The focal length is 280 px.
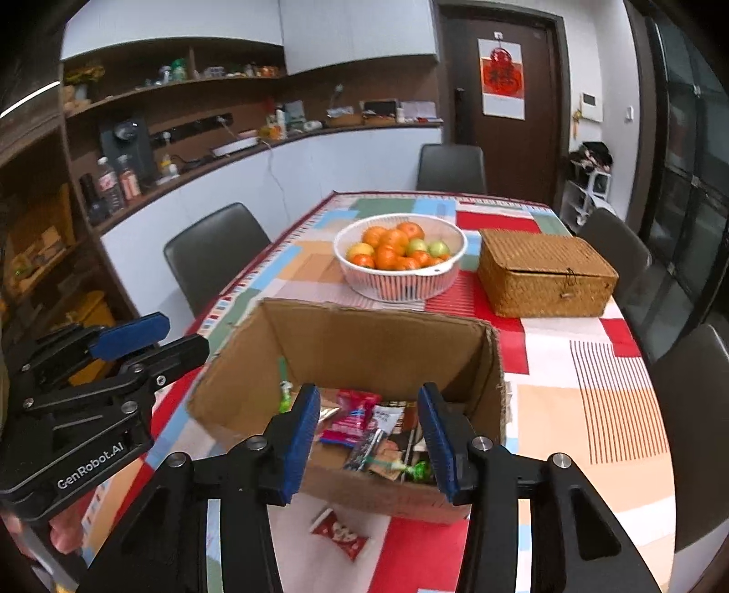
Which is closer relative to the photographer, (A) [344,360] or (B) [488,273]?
(A) [344,360]

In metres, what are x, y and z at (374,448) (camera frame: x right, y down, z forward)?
(0.006, 0.138, 0.267)

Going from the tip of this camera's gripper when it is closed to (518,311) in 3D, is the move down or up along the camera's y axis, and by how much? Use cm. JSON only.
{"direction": "up", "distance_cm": 4.2}

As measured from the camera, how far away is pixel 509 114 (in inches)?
59.51

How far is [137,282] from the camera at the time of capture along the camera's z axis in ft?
2.40

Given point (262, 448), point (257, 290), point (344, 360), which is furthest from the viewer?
point (257, 290)

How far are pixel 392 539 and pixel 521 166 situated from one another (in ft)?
7.82

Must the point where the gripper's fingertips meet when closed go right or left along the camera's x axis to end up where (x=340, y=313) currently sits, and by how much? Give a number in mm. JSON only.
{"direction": "left", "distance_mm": 27}

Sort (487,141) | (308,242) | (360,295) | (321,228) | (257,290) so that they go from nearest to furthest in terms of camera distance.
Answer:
(360,295) < (257,290) < (308,242) < (321,228) < (487,141)

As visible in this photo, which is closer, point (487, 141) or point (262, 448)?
point (262, 448)

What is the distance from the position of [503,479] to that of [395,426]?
0.24m

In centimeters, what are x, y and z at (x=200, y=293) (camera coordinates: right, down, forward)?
(-50.4, -6.2, 73.4)

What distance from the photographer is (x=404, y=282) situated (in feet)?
1.45

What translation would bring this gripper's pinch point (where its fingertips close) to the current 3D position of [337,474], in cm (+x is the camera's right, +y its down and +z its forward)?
(-1.9, 5.5, 1.2)

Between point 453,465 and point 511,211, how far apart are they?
92.8 centimetres

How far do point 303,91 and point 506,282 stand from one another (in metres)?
2.19

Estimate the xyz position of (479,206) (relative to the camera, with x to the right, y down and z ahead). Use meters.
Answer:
(0.366, -0.356, 0.830)

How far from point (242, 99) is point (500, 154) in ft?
6.42

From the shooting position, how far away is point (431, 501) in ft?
0.47

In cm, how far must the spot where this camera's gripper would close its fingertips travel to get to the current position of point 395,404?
18.8

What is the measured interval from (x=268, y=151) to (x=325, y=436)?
1503mm

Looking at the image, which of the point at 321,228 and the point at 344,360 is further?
the point at 321,228

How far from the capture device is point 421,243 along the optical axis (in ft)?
1.70

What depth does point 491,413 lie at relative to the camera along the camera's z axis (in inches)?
7.06

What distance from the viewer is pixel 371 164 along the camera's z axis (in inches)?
66.38

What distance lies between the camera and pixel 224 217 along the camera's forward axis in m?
0.81

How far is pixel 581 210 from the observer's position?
140.5 centimetres
